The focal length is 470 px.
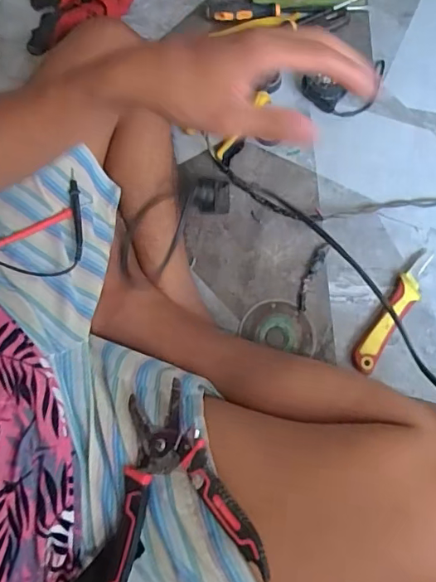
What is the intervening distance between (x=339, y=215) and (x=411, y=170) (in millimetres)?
131

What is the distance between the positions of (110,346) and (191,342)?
3.44 inches

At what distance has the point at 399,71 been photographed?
63.5 centimetres

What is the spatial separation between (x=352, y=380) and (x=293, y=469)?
8.8 centimetres

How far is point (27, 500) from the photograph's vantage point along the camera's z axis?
0.430m

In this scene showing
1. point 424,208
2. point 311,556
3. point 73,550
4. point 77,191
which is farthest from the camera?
point 424,208

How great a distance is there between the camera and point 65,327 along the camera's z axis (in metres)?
0.492

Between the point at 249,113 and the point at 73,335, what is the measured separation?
12.08 inches

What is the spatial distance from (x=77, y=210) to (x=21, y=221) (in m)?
0.056

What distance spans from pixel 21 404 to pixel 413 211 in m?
0.495

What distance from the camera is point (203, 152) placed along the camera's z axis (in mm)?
637

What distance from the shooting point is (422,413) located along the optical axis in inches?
16.26

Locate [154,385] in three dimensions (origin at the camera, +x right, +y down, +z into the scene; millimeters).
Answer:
(-59, 84, 482)

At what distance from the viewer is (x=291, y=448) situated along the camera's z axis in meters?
0.422

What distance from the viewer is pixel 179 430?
1.448ft

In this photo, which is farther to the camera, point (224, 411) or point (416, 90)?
point (416, 90)

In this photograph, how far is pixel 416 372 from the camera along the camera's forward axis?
57.9 centimetres

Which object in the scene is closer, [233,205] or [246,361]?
[246,361]

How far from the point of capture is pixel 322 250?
1.966 feet

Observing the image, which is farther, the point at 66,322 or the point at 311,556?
the point at 66,322

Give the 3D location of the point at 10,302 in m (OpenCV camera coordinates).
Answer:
(-0.197, 0.006, 0.476)

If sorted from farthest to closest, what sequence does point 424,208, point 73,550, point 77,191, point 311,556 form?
point 424,208
point 77,191
point 73,550
point 311,556

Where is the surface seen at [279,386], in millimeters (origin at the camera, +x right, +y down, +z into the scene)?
(57, 82, 452)
